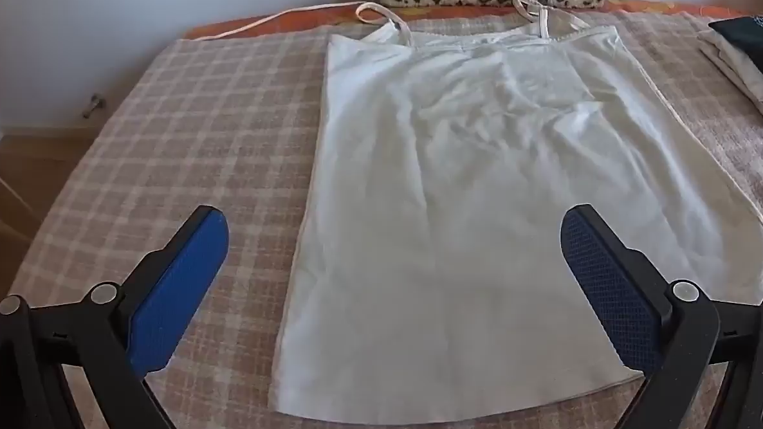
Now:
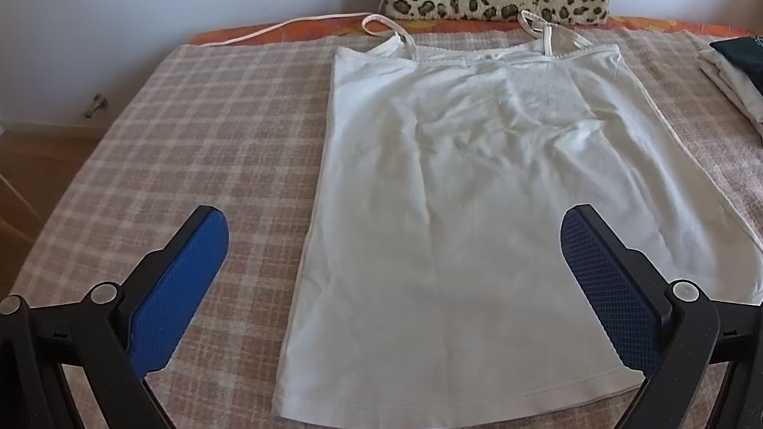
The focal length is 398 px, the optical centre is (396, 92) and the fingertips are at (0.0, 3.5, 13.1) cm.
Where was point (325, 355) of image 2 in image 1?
[322, 347]
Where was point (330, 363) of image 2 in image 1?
[328, 355]
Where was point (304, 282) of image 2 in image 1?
[299, 273]
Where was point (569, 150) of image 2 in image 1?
[569, 132]
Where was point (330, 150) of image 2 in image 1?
[325, 138]
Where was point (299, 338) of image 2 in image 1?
[295, 330]
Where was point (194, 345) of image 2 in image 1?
[190, 340]
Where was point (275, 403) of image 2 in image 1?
[271, 397]
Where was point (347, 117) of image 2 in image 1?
[342, 104]
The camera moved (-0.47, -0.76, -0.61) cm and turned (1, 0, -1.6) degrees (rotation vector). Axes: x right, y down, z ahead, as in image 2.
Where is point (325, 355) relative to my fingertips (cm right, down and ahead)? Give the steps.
Match in image 1: (322, 347)
Lens distortion: too large to triangulate
Depth by eye ≈ 19.7 cm
Right of the camera ≈ -4.2 cm
Down from the camera ≈ 15.7 cm
Offset = (right, down, depth) − fingertips = (-4.2, 15.7, 19.7) − (0.0, 3.5, 13.1) = (-4.2, 12.2, 6.6) cm
Between the fingers? no
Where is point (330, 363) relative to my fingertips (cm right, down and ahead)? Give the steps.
Match in image 1: (328, 355)
Lens distortion: too large to triangulate
Depth by eye ≈ 19.3 cm
Right of the camera ≈ -3.8 cm
Down from the camera ≈ 16.0 cm
Offset = (right, down, depth) − fingertips = (-3.8, 16.0, 19.3) − (0.0, 3.5, 13.1) = (-3.8, 12.5, 6.2) cm
Between the fingers? no
